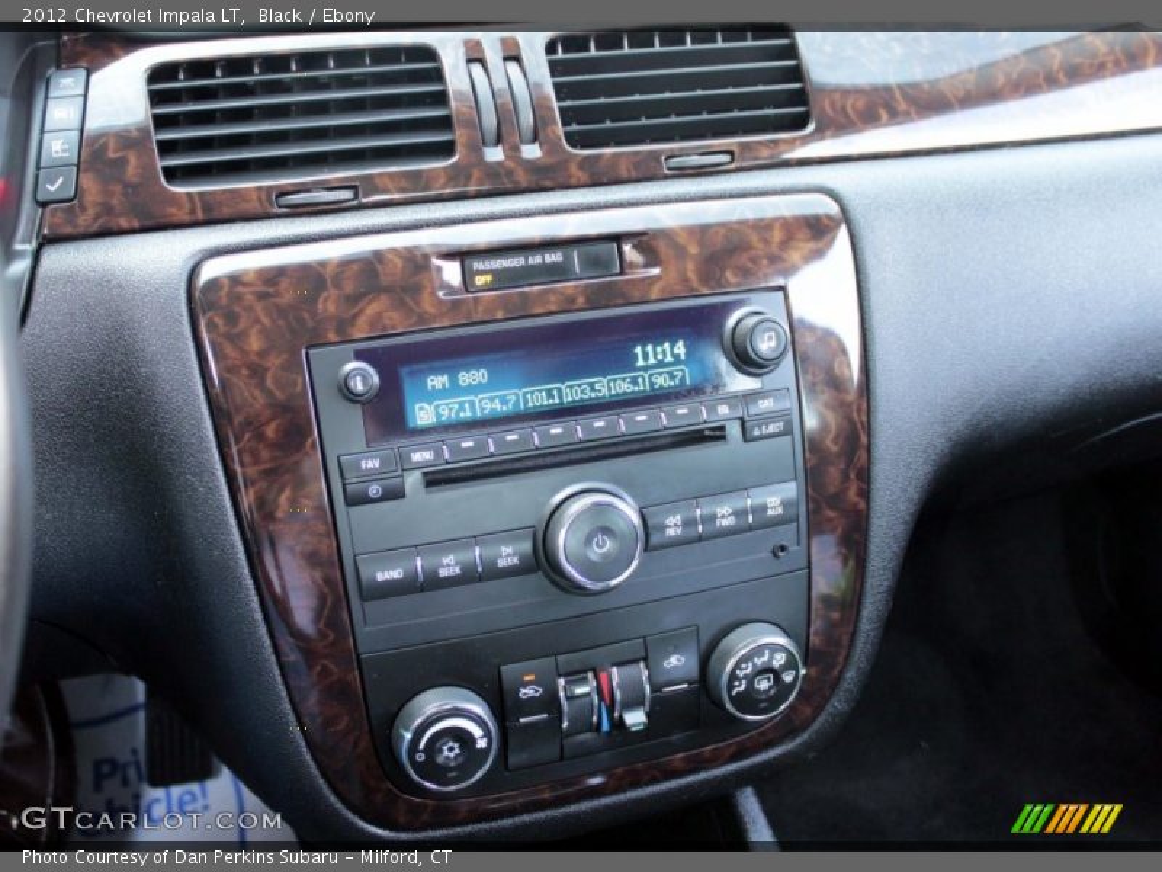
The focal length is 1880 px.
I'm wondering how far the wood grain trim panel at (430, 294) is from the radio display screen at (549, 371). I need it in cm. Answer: 5.9 cm
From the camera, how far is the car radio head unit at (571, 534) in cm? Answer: 77.9 cm
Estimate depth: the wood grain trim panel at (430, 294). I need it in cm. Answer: 77.4 cm
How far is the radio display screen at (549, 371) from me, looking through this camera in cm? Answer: 78.5 cm
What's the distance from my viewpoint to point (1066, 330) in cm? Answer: 86.7 cm
